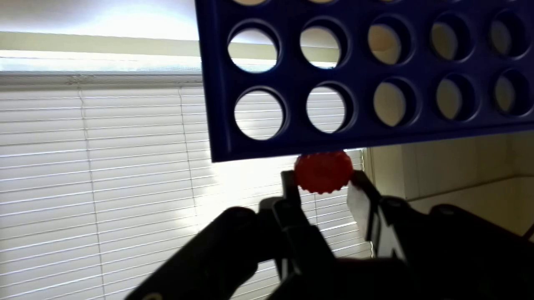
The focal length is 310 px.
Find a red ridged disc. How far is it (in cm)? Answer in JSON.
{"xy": [322, 172], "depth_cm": 15.6}
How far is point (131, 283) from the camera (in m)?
0.649
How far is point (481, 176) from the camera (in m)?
1.028
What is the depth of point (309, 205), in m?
0.828
